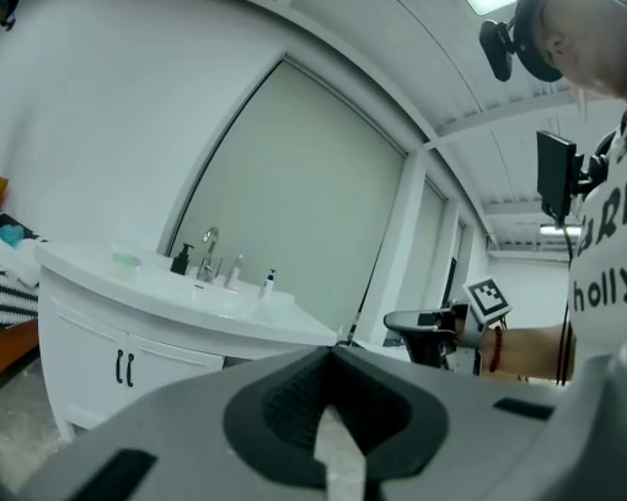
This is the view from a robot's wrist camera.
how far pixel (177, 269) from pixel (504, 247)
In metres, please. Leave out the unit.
5.142
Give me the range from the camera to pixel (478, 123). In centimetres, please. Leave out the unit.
114.8
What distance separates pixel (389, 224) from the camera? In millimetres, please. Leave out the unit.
1709
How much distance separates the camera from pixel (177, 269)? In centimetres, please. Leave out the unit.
73.2
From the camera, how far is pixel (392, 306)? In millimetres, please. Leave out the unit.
1531
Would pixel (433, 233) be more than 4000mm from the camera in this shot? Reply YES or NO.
NO.
